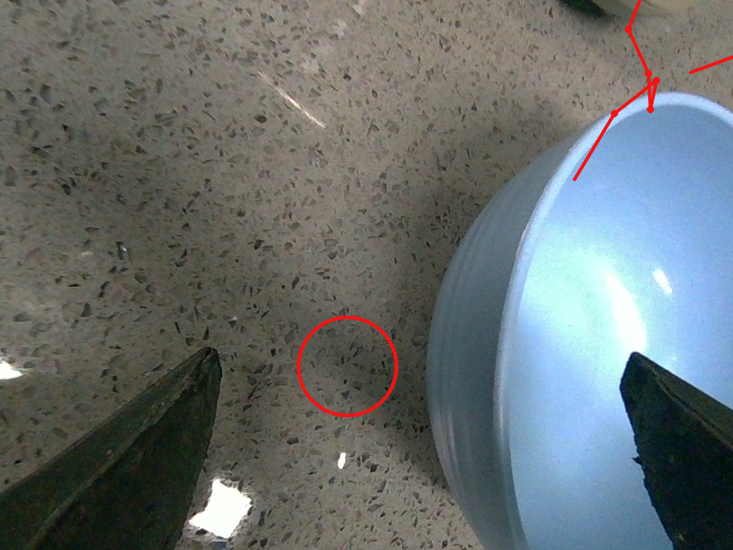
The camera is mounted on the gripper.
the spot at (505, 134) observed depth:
0.165 m
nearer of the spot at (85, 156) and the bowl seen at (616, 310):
the spot at (85, 156)
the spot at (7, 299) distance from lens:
0.097 m
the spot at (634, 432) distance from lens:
0.096 m
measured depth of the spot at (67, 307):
0.101 m
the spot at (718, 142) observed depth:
0.127 m
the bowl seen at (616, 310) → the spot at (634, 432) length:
0.092 m
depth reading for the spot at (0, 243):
0.097 m
